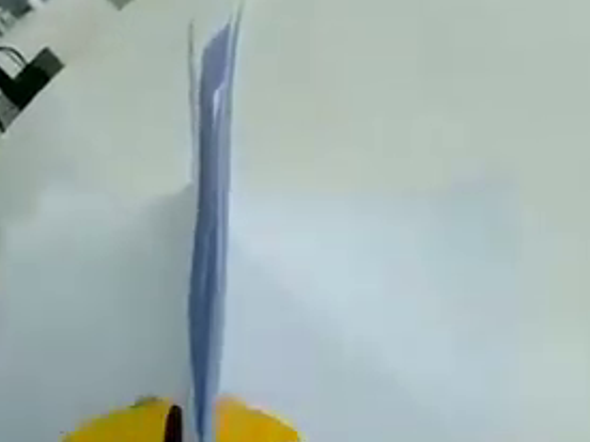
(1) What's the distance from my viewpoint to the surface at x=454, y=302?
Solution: In camera coordinates, the surface at x=454, y=302 has a depth of 0.140m.
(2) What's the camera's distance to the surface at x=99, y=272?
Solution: Measured from the camera, the surface at x=99, y=272 is 0.235m away.
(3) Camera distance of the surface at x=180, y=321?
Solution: The depth of the surface at x=180, y=321 is 0.186m.
